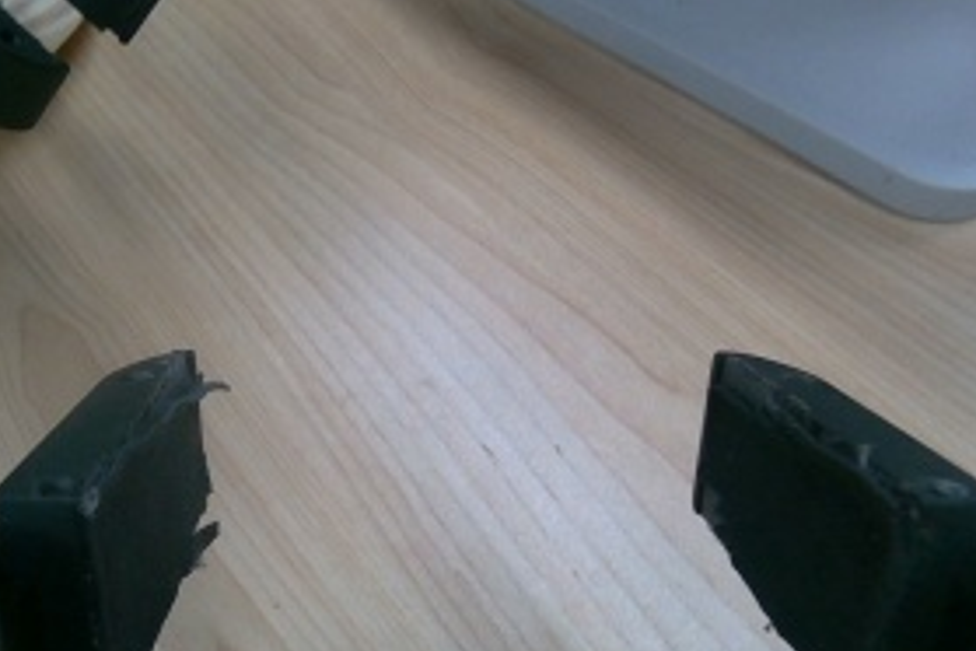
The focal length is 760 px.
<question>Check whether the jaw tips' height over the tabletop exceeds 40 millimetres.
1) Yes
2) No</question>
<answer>1) Yes</answer>
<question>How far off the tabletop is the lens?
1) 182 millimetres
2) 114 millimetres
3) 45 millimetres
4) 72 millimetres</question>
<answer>1) 182 millimetres</answer>
